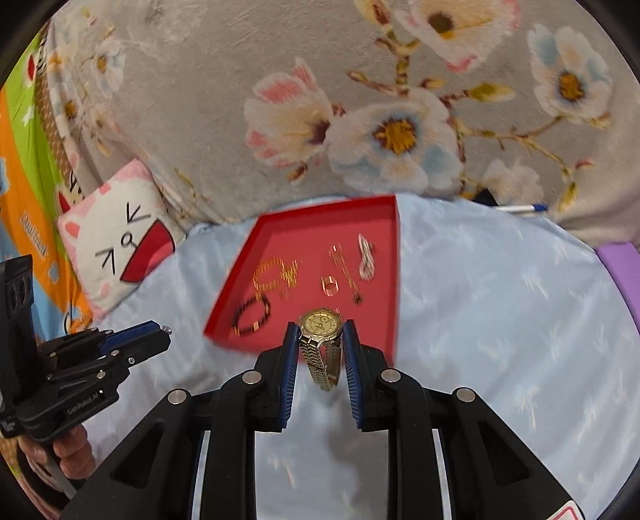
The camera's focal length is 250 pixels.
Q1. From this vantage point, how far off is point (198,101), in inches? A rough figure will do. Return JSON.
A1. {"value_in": 13}

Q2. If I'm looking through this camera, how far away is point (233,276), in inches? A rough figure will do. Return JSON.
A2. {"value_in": 14}

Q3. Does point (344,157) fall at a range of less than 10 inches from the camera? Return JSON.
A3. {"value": false}

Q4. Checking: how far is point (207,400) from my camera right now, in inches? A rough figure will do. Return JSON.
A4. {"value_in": 3}

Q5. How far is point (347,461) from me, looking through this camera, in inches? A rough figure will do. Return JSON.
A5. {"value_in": 7}

